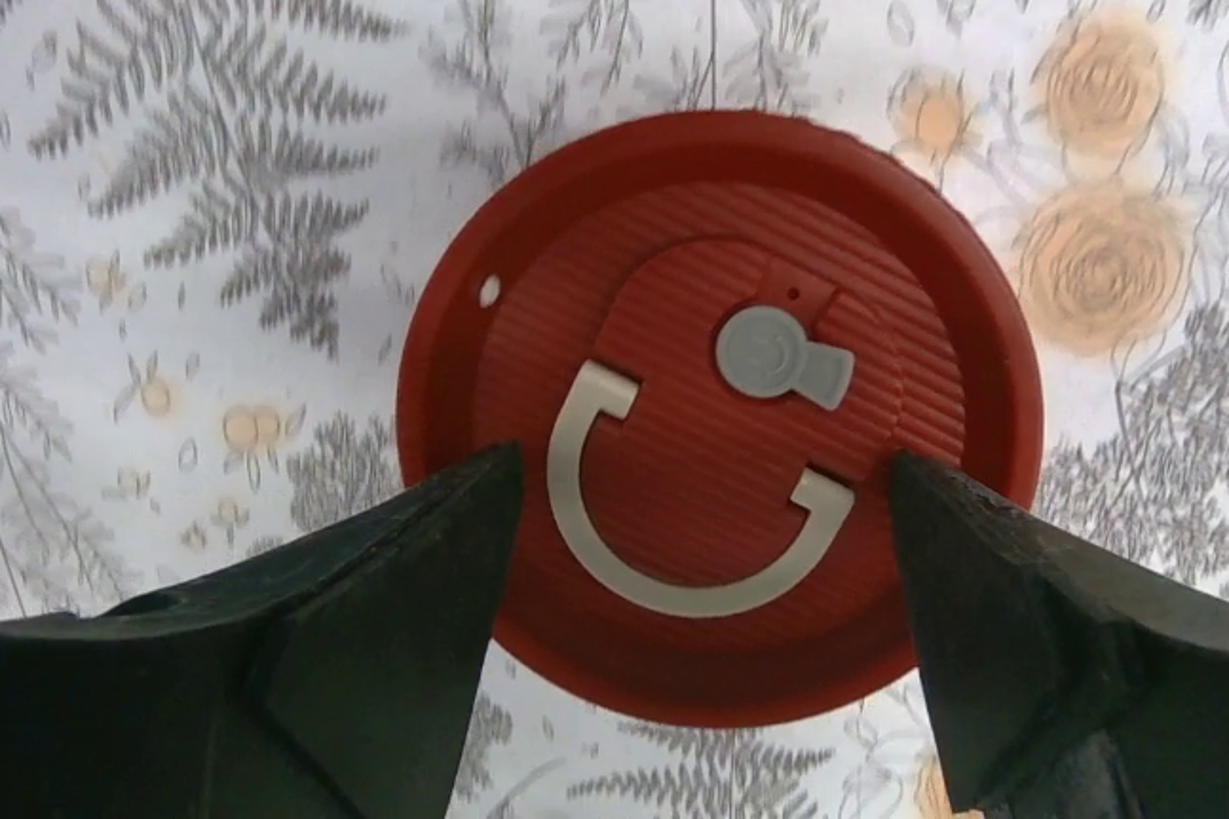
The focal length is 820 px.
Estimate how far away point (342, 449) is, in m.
0.216
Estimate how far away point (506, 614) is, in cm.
15.0
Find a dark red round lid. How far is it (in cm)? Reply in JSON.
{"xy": [720, 320], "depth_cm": 14.3}
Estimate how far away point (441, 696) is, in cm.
11.3
